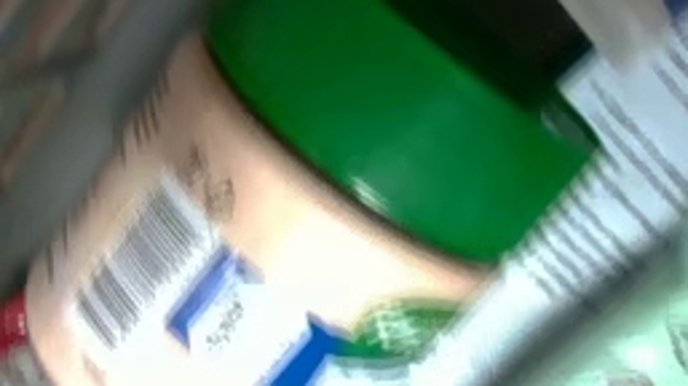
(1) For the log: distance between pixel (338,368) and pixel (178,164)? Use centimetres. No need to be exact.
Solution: 4 cm.
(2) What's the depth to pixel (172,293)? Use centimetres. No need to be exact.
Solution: 13 cm.
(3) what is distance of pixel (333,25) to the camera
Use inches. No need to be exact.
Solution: 4 in.
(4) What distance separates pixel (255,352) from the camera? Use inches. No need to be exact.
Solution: 5 in.
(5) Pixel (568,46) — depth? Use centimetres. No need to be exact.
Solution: 17 cm.
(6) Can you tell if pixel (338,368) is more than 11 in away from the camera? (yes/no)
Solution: No.
